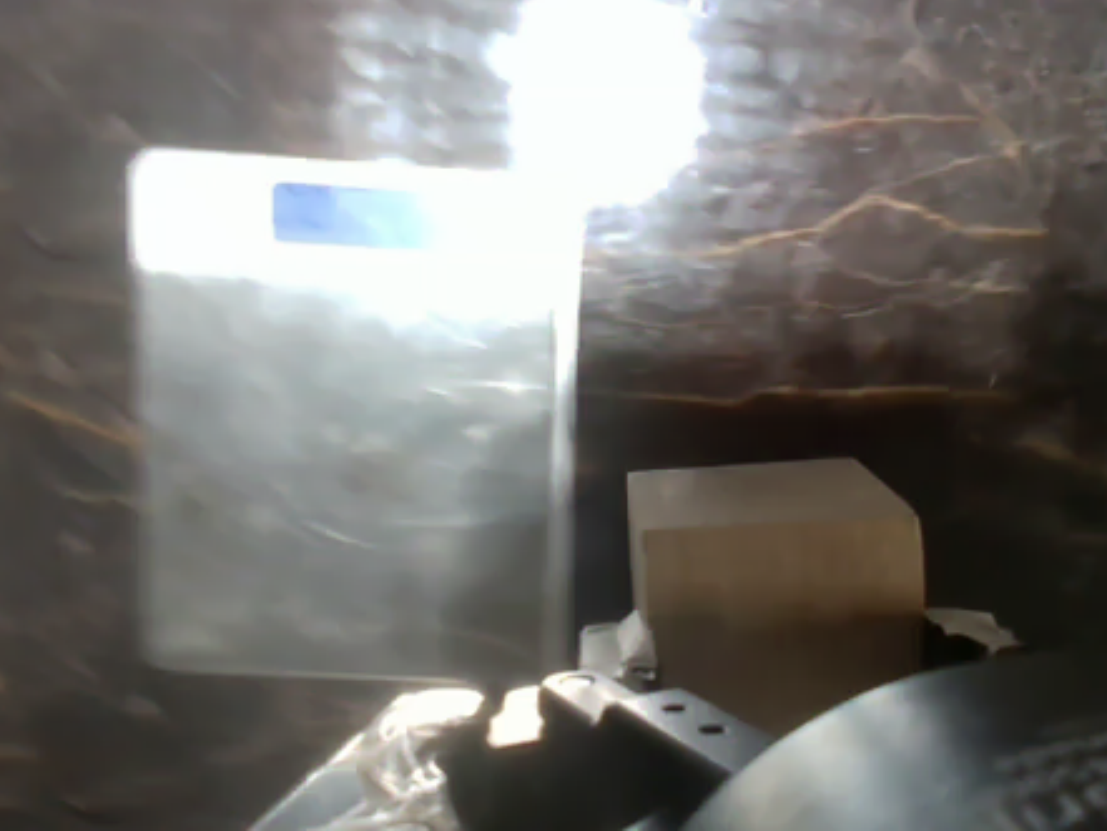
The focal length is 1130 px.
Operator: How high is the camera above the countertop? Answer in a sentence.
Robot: The camera is at 284 millimeters.
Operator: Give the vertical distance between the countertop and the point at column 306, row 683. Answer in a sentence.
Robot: Its height is 0 millimeters.
